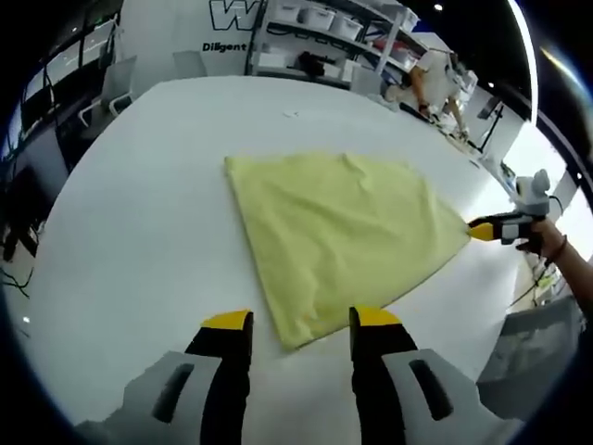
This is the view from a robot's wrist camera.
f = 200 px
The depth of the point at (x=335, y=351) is 12.1 centimetres.
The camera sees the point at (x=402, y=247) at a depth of 20.5 centimetres.
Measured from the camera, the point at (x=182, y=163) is 21.4 centimetres away.
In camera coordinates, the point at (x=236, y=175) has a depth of 21.2 centimetres.
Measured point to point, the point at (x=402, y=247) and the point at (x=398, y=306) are 7.5 centimetres apart.
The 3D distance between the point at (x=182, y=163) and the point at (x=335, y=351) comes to 26.6 centimetres.
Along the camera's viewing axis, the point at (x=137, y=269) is 11.9 centimetres out.
